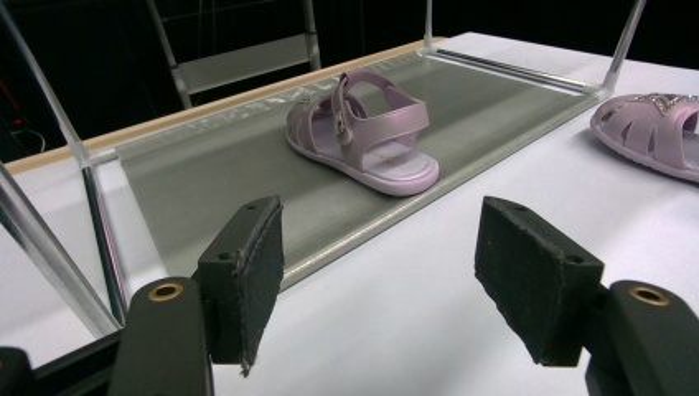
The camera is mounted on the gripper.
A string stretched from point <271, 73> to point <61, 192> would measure 1786 millimeters.
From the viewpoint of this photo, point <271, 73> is 1957 millimeters away.
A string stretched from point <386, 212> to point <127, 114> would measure 1526 millimeters.
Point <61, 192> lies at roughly 312 millimeters from the camera.
